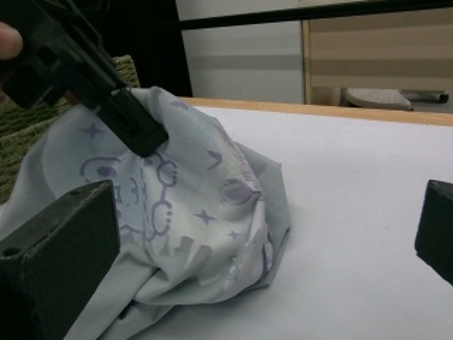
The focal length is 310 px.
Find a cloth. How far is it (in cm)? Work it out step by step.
Location: (200, 193)
Edges: (104, 124), (174, 305)
Size in pixels = sqrt((174 - 104)**2 + (305 - 124)**2) = 194 px
True size ~ 12.2 cm
Depth = focal length * true size / size in pixels = 310 * 12.2 / 194 = 19.5 cm
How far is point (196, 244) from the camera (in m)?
0.18
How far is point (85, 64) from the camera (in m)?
0.18
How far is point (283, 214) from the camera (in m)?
0.27
